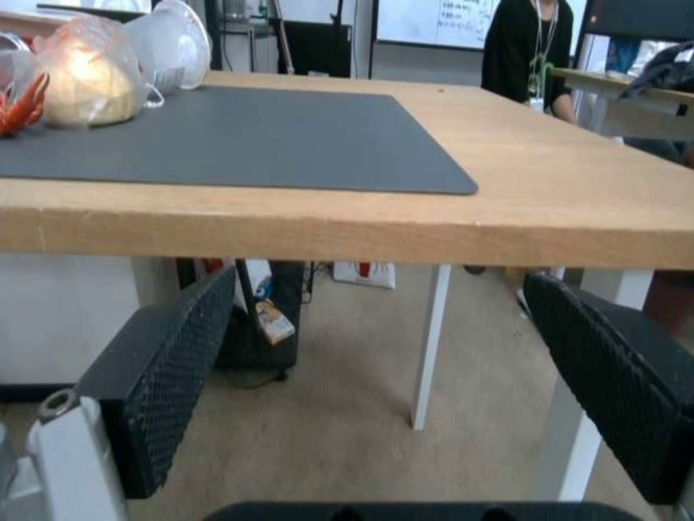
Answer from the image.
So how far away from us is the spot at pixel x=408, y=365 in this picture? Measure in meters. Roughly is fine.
1.22 m
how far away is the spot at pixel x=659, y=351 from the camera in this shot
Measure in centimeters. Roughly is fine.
8 cm
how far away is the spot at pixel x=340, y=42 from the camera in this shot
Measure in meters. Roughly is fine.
2.47 m
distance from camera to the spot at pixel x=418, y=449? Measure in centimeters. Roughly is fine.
97 cm
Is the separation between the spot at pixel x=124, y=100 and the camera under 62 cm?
yes
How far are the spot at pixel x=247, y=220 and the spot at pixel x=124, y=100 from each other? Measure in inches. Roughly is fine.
9 in
